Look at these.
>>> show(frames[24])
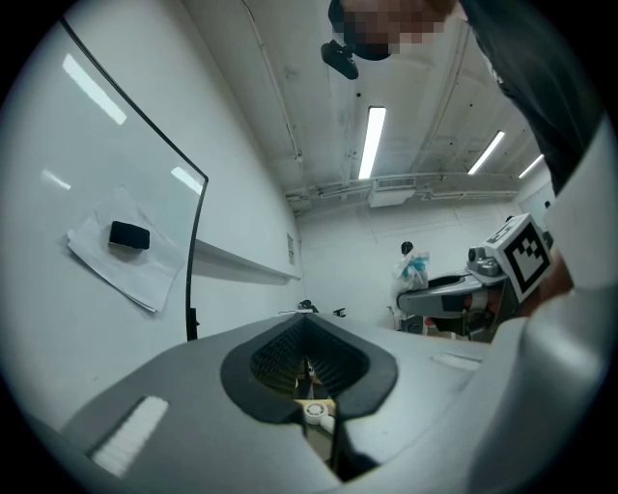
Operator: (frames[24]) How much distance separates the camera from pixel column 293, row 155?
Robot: 2.08 m
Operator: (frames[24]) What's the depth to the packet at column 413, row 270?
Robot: 0.16 m
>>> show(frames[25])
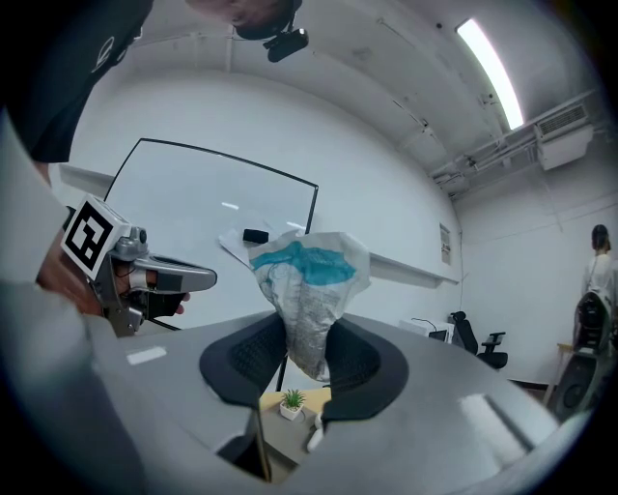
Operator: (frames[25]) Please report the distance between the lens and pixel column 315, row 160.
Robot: 1.10 m
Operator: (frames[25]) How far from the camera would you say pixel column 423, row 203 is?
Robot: 1.69 m
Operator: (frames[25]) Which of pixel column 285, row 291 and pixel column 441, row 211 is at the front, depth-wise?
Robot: pixel column 285, row 291
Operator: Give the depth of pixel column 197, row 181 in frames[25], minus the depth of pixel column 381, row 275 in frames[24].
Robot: -2.53 m
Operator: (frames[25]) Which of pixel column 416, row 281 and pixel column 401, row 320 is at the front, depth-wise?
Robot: pixel column 401, row 320
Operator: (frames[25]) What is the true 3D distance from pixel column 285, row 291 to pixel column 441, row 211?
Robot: 2.99 m
